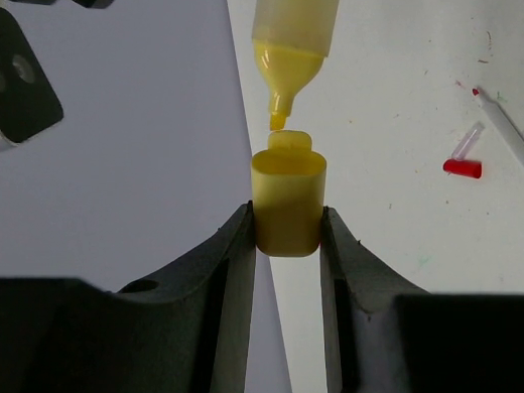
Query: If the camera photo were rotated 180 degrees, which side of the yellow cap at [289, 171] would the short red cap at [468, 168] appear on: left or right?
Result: Left.
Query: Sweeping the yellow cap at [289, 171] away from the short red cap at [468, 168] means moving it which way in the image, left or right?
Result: Left.
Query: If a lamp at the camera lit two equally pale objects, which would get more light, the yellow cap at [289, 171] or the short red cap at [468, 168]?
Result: The yellow cap.
